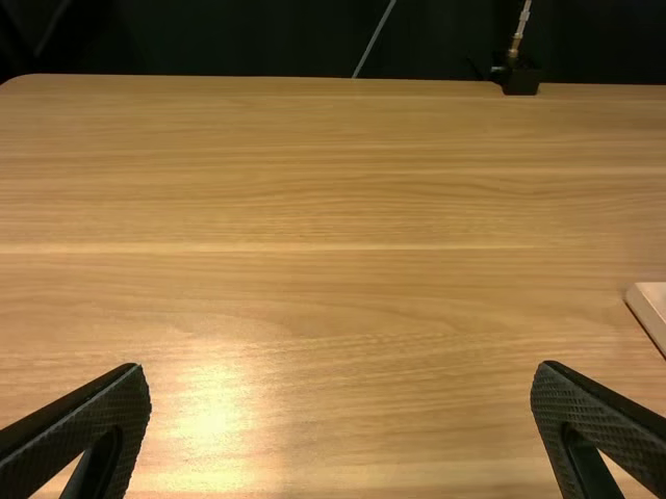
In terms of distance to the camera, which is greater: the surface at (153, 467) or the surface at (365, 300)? The surface at (365, 300).
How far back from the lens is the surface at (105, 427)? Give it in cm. Around 6.7 cm.
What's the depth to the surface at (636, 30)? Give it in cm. Around 64.4 cm.
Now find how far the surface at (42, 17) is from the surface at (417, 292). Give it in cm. Around 61.9 cm.
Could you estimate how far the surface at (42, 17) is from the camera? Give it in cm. Around 53.9 cm.
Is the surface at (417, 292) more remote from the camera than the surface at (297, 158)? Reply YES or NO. NO.
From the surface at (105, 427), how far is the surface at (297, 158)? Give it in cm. Around 36.2 cm.
